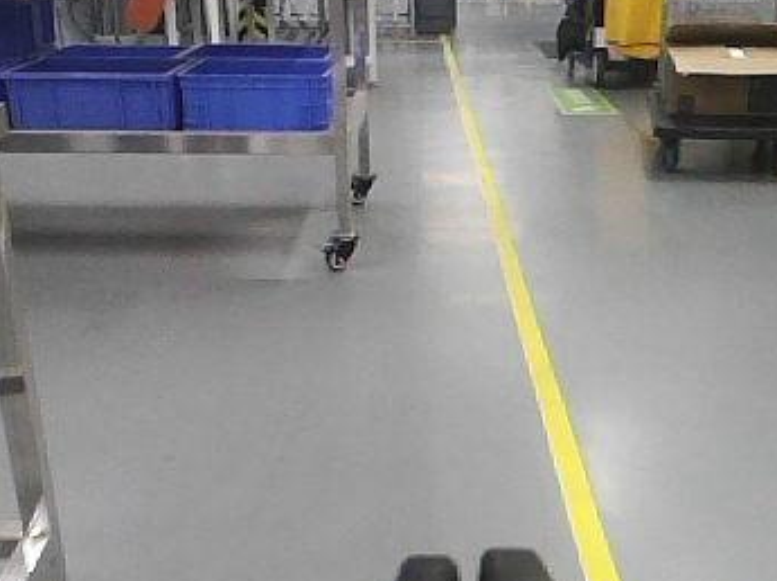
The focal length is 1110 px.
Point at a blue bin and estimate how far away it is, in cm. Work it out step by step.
Pixel: (226, 93)
Edge pixels: (183, 93), (332, 93)
Size in the image = 332 - 183 = 149 px
Real size ~ 41.9 cm
Depth = focal length * real size / size in the image = 1110 * 41.9 / 149 = 312.1 cm
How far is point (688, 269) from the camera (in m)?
3.265
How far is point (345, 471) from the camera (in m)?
2.000
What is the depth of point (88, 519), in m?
1.963
